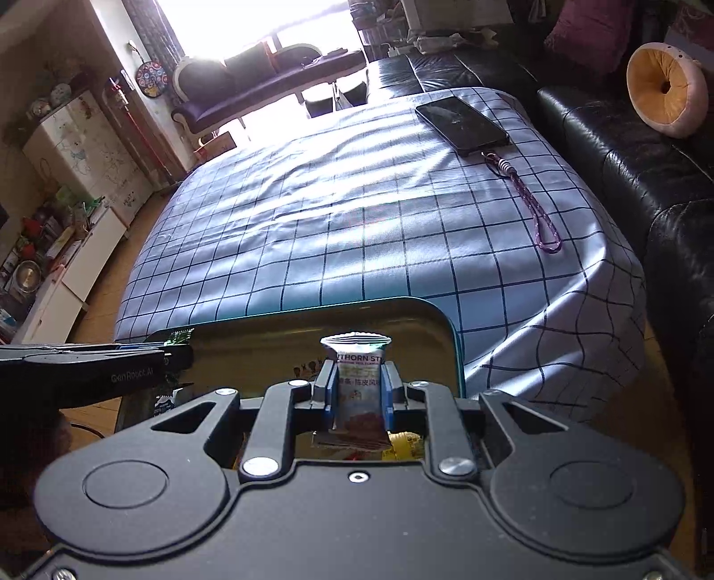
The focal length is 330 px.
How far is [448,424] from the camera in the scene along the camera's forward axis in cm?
7.1

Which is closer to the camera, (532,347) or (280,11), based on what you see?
(532,347)

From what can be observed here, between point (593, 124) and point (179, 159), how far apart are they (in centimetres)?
282.2

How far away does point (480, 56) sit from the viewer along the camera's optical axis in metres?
1.29

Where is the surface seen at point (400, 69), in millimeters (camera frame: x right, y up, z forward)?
(216, 1214, 1522)

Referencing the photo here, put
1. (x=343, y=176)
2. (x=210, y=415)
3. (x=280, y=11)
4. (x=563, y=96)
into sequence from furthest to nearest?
(x=280, y=11)
(x=563, y=96)
(x=343, y=176)
(x=210, y=415)

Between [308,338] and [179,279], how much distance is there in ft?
0.81

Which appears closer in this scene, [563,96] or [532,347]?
[532,347]

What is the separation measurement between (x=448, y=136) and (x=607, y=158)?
656 mm

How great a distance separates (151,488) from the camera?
0.04 meters

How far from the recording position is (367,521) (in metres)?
0.04

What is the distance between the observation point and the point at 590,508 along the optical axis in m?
0.04

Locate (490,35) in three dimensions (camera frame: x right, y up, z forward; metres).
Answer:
(0.766, 1.511, 1.415)

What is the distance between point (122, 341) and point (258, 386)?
267 millimetres

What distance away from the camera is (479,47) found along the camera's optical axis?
141.3cm

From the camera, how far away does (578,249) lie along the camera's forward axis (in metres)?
0.26

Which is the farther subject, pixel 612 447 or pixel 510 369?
pixel 510 369

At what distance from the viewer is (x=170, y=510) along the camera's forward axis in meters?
0.04

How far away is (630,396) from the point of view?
594 mm

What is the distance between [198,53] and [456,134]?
316.2cm

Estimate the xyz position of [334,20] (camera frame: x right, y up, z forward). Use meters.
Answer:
(-0.228, 2.374, 2.194)

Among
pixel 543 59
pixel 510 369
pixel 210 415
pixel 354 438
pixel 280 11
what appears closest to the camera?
pixel 210 415

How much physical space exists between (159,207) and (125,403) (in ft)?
8.29
